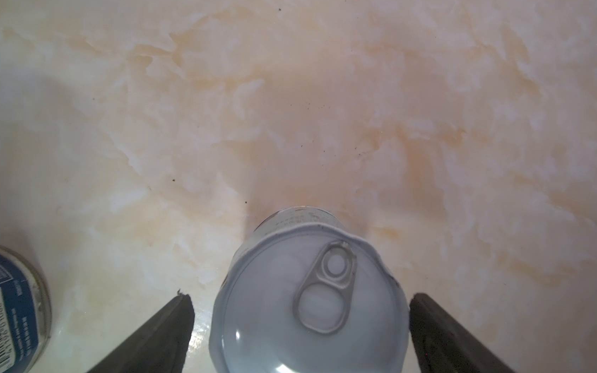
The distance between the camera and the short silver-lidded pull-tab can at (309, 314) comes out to 3.6 in.
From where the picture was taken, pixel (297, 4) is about 5.6 in away.
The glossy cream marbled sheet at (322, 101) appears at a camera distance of 5.8 in.
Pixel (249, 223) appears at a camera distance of 5.8 in.
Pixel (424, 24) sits 5.9 in from the camera.
